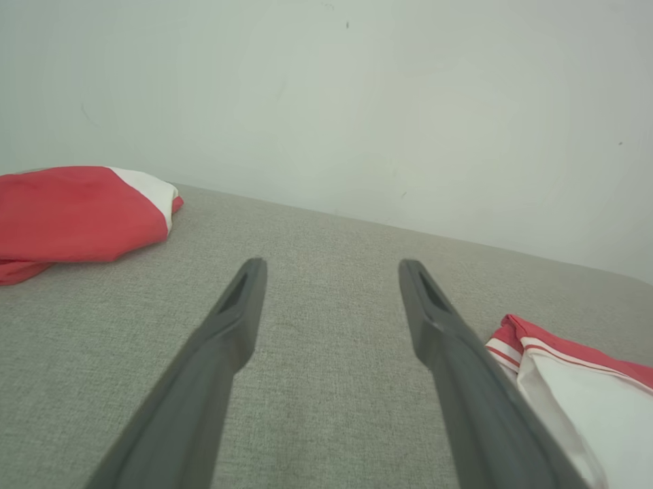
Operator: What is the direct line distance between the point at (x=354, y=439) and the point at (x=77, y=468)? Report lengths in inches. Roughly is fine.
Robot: ~6 inches
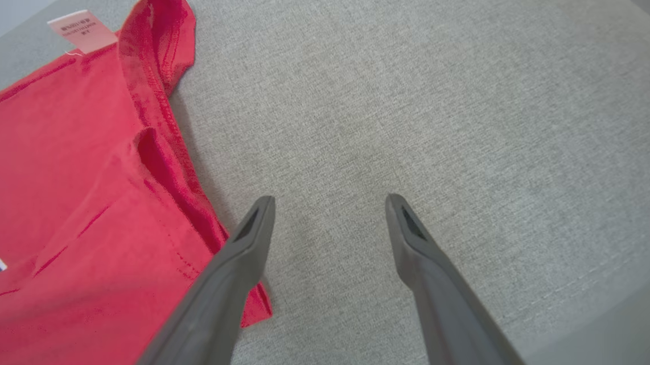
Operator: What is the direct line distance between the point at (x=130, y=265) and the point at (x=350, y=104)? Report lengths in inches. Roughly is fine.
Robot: ~5 inches
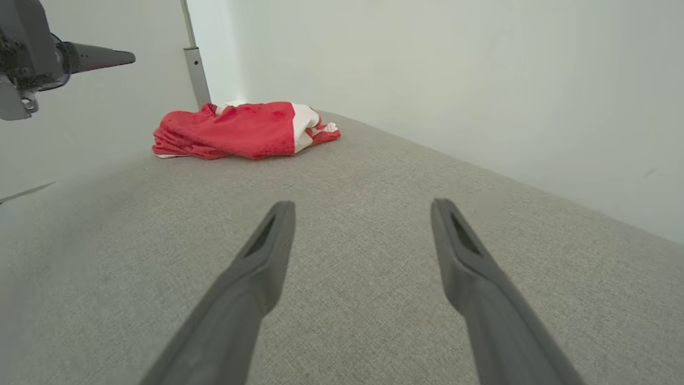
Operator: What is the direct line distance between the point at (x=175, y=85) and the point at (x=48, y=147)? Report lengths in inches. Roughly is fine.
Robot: ~15 inches
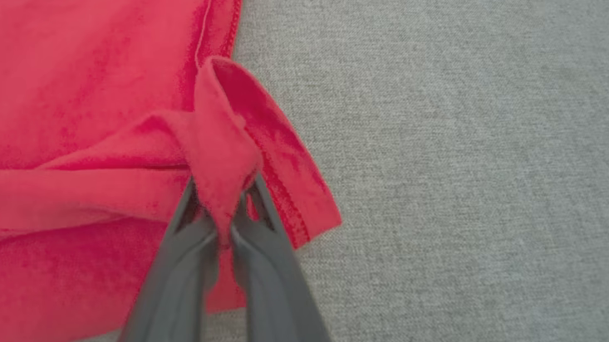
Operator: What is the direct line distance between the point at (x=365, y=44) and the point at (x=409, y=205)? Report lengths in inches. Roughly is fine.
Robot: ~3 inches
